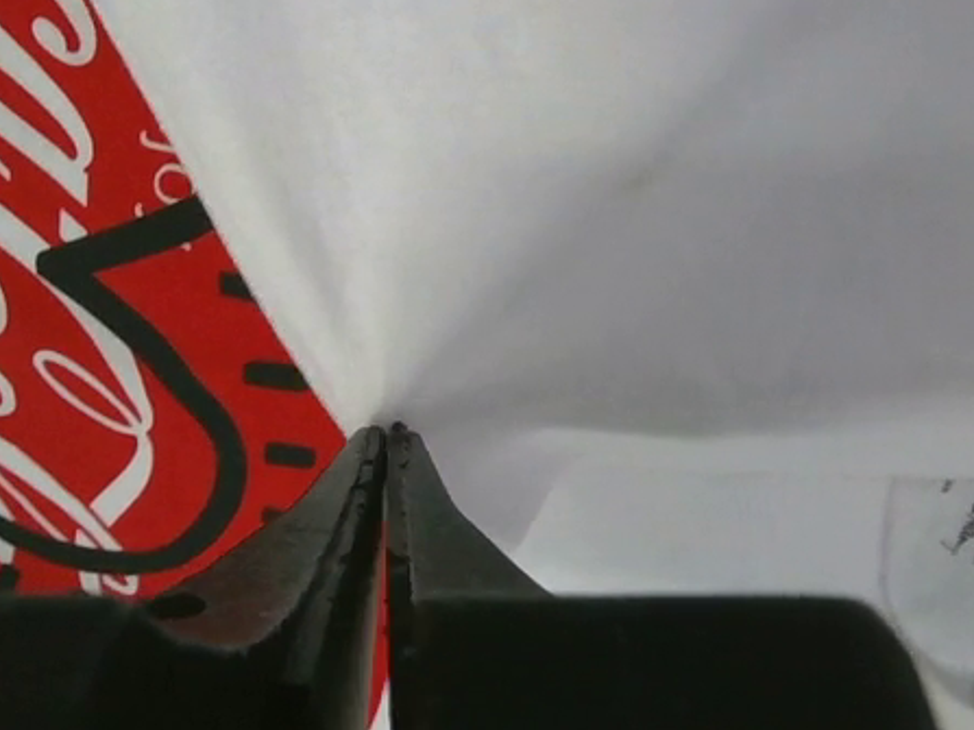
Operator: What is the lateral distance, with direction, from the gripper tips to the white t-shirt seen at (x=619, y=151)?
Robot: I need to move sideways to line up with the white t-shirt seen at (x=619, y=151), and the move is 1.7 inches right.
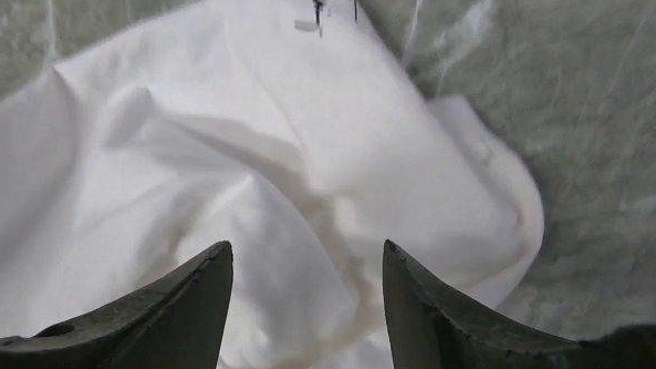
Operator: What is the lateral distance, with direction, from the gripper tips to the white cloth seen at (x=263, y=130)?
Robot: I need to move sideways to line up with the white cloth seen at (x=263, y=130), and the move is 0.9 inches left.
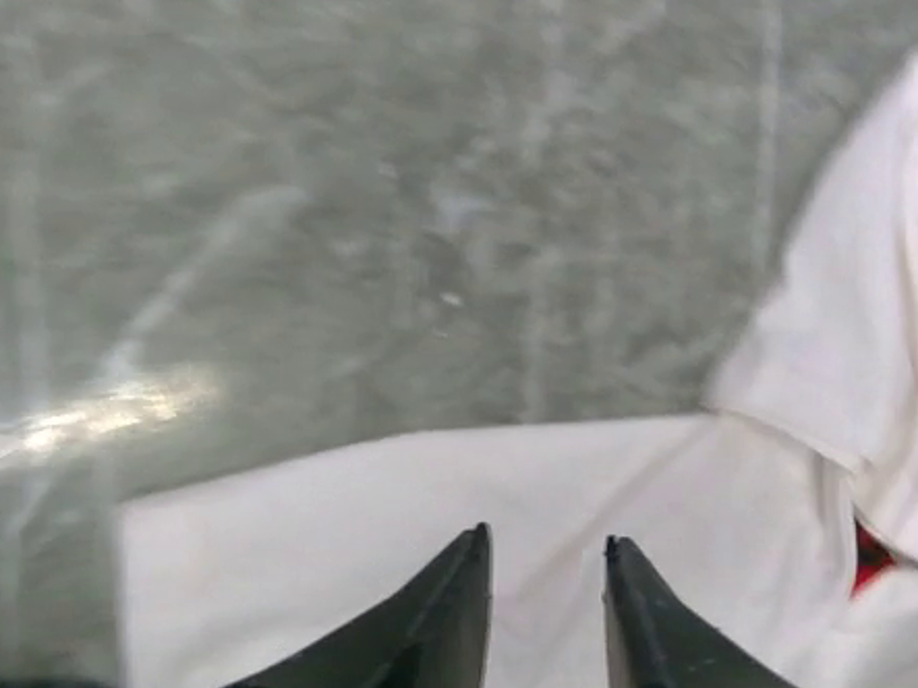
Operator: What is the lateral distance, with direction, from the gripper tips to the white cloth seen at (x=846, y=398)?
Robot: I need to move sideways to line up with the white cloth seen at (x=846, y=398), and the move is 5.0 inches right.
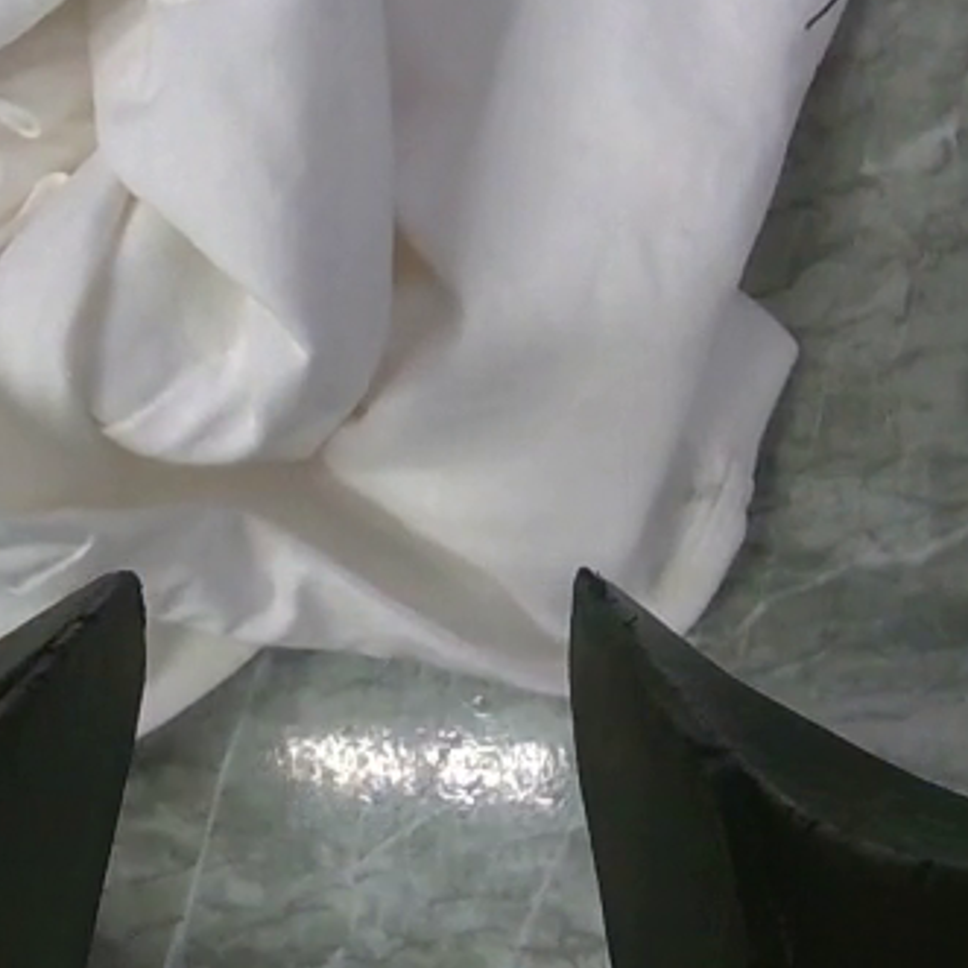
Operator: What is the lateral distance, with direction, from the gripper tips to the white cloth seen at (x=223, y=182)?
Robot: I need to move sideways to line up with the white cloth seen at (x=223, y=182), and the move is 0.8 inches left.
